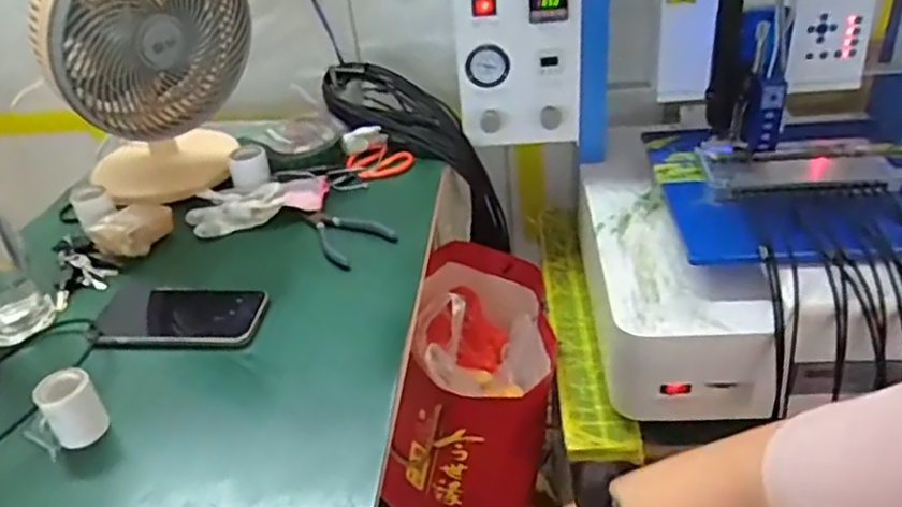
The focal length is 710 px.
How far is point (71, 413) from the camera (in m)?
0.549
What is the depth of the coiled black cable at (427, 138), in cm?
99.8
